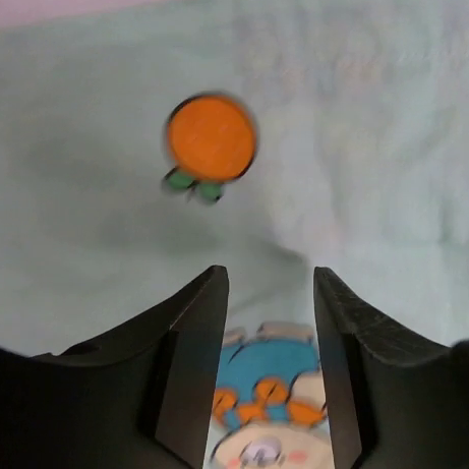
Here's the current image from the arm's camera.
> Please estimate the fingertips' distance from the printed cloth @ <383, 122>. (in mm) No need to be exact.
~74 mm
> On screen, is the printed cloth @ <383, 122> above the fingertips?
yes
